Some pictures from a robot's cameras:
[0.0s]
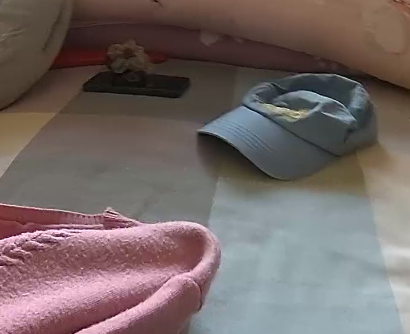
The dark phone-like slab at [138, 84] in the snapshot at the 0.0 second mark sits 68.1 cm from the camera.
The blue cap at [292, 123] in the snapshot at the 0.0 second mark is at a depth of 53.4 cm.
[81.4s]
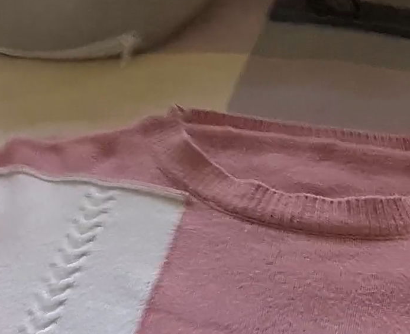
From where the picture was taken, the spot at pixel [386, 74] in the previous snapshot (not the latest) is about 75.5 cm away.
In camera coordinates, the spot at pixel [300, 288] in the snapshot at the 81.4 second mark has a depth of 21.4 cm.
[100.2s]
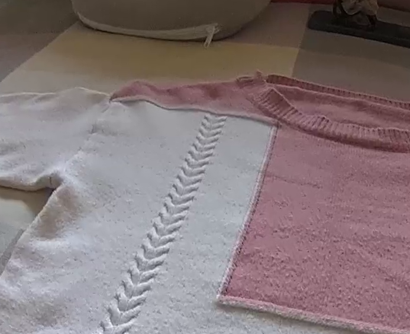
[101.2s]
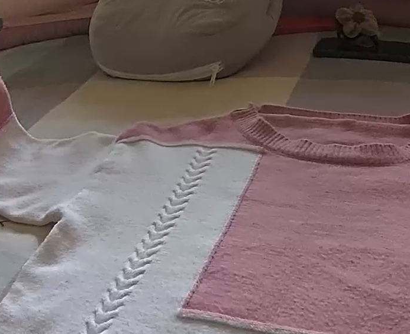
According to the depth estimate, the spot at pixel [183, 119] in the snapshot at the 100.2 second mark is 42.2 cm from the camera.
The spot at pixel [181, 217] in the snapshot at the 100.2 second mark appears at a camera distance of 32.1 cm.
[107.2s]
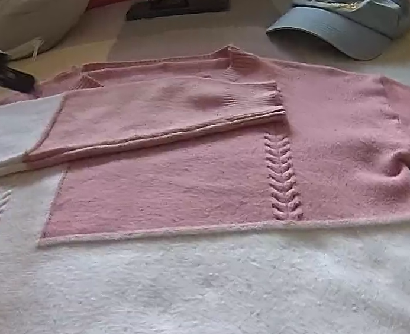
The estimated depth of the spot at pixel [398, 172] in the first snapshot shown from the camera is 53.7 cm.
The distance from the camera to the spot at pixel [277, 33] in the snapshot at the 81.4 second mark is 43.6 cm.
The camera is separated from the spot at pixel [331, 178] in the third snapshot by 35.1 cm.
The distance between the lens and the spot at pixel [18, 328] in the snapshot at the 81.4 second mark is 21.3 cm.
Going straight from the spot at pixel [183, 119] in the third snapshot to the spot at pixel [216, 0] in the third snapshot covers 22.1 cm.
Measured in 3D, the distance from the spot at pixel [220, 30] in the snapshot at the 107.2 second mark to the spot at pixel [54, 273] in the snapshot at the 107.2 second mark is 43.6 cm.
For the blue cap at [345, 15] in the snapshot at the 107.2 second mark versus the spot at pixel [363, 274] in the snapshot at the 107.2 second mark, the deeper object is the blue cap at [345, 15] in the snapshot at the 107.2 second mark.
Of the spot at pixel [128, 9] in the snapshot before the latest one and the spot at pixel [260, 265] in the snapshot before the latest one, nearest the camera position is the spot at pixel [260, 265] in the snapshot before the latest one.
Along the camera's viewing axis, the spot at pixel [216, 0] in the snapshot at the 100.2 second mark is 55.5 cm out.
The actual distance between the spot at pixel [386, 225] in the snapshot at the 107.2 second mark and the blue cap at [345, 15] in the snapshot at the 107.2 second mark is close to 36.4 cm.
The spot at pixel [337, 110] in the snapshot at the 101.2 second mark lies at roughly 48.7 cm from the camera.
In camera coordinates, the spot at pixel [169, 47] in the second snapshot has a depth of 43.1 cm.
